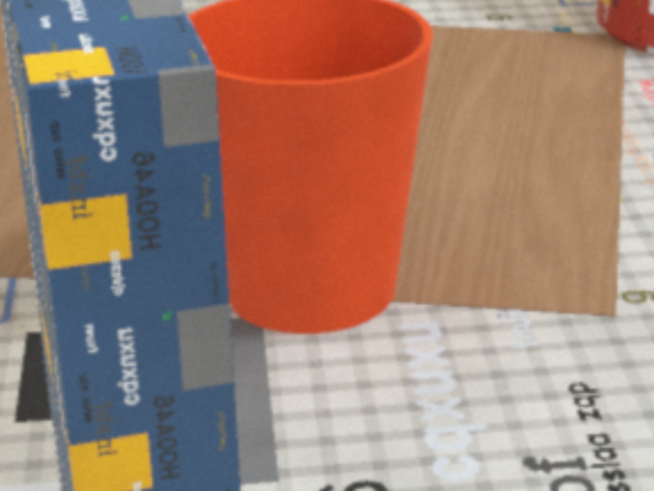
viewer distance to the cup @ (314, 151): 55.6 centimetres
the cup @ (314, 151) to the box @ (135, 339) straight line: 20.5 centimetres
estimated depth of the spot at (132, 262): 35.3 centimetres
